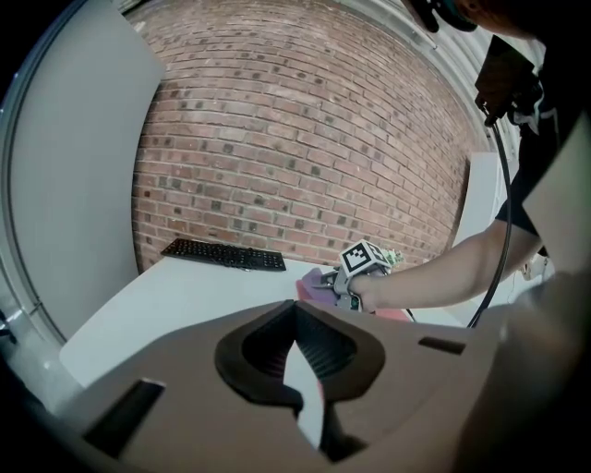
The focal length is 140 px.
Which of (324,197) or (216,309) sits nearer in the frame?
(216,309)

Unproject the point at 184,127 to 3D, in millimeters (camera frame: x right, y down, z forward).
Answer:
(-453, -445, 401)

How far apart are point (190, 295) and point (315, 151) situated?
0.644m

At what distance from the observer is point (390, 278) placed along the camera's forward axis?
22.3 cm

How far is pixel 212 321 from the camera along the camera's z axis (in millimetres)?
69

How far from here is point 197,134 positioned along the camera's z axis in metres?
0.425

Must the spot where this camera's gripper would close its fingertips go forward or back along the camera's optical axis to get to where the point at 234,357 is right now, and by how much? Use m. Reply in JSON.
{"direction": "back", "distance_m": 0.067}

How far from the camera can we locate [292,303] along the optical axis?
100 mm

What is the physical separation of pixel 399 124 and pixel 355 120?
0.957 feet

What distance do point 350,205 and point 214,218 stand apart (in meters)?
0.606

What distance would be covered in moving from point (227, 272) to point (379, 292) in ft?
1.376

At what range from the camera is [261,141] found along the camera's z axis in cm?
48.1

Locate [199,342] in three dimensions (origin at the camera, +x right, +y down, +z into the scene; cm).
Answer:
(-4.4, 5.1, 4.8)

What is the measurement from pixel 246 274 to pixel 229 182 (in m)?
0.362

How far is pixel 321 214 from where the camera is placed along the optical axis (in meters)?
0.608

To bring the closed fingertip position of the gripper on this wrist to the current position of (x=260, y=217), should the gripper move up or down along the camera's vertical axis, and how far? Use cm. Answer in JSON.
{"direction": "up", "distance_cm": 12.3}

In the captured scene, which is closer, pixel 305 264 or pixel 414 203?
pixel 305 264

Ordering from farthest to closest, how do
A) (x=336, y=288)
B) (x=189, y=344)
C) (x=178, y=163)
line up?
(x=178, y=163) > (x=336, y=288) > (x=189, y=344)

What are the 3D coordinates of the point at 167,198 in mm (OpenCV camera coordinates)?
(-550, -157, 477)

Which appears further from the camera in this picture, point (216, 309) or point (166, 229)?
point (166, 229)

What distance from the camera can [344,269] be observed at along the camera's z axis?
0.895 feet

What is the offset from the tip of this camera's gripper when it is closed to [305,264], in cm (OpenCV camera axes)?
(4.5, 8.6, 51.3)

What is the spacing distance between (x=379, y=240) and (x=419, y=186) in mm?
432

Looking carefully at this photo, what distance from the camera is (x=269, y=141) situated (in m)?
0.485

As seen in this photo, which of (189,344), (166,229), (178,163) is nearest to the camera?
(189,344)

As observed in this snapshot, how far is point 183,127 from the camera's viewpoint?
1.314 ft

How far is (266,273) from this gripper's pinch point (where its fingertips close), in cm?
38.6
